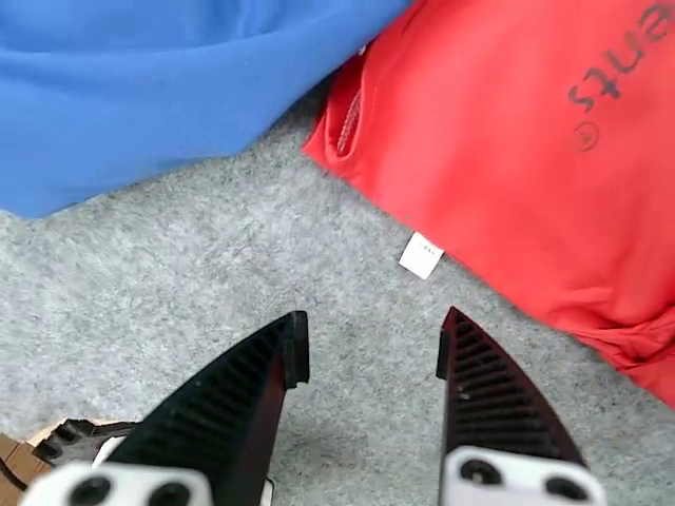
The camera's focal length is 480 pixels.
What depth would a depth sensor at the camera report for the small white tag at pixel [422, 256] (centimeters)? Answer in a sentence.
Answer: It's 22.3 cm away.
What depth would a depth sensor at the camera report for the spot at [360, 319] (centimeters)? Answer in a sentence.
Answer: It's 23.8 cm away.
What depth would a depth sensor at the camera report for the spot at [590, 153] (centimeters)? Answer in a sentence.
Answer: It's 18.6 cm away.
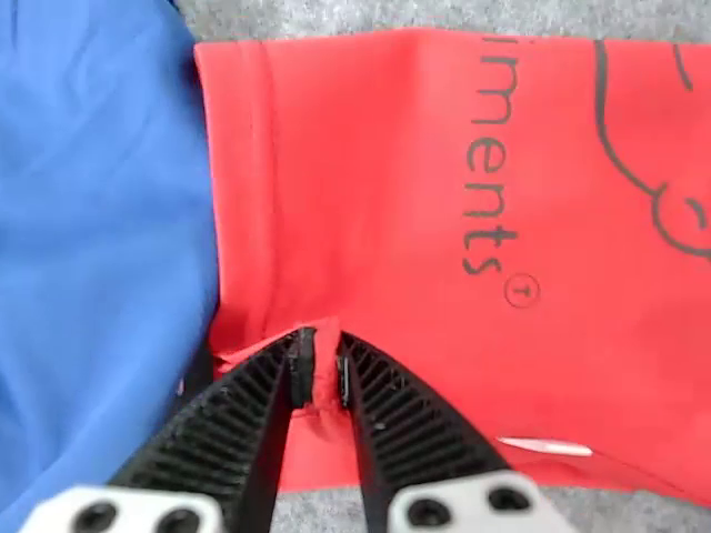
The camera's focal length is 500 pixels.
What depth would a depth sensor at the camera report for the spot at [597, 247] (centimeters)? Answer in a sentence.
Answer: It's 14.2 cm away.
What depth would a depth sensor at the camera report for the spot at [164, 502] (centimeters)? Answer in a sentence.
Answer: It's 7.2 cm away.
What depth would a depth sensor at the camera report for the spot at [336, 50] (centimeters)? Answer in a sentence.
Answer: It's 13.8 cm away.
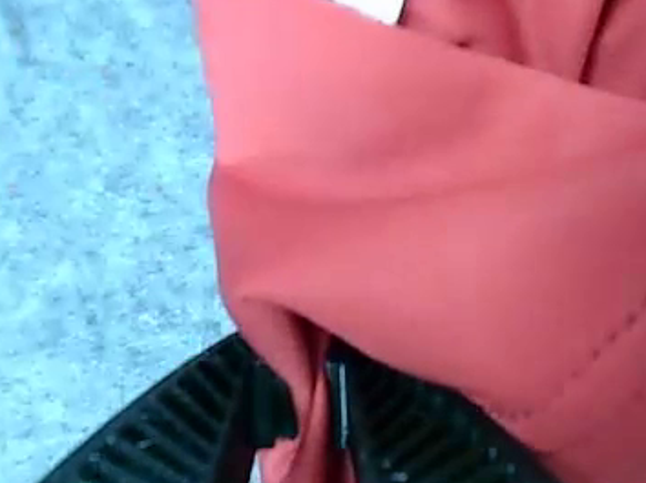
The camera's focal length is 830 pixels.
What depth would a depth sensor at the camera report for the spot at [247, 0] (centimeters)? Answer in a sentence.
Answer: It's 10.5 cm away.
What depth would a depth sensor at the camera report for the spot at [79, 298] (centimeters)? Answer in a sentence.
Answer: It's 14.1 cm away.
What depth would a depth sensor at the camera report for the spot at [185, 172] (centimeters)? Answer in a sentence.
Answer: It's 13.1 cm away.
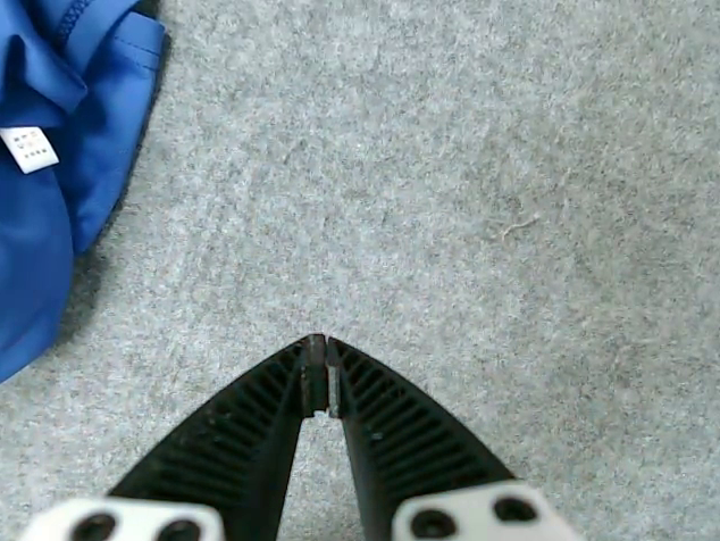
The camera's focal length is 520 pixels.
What depth would a depth sensor at the camera report for the spot at [373, 76] (centimeters)? Answer in a sentence.
Answer: It's 23.1 cm away.
What depth would a depth sensor at the camera report for the blue shirt at pixel [42, 192] (centimeters)? Answer in a sentence.
Answer: It's 20.6 cm away.
What depth would a depth sensor at the camera report for the spot at [198, 440] (centimeters)? Answer in a sentence.
Answer: It's 9.2 cm away.
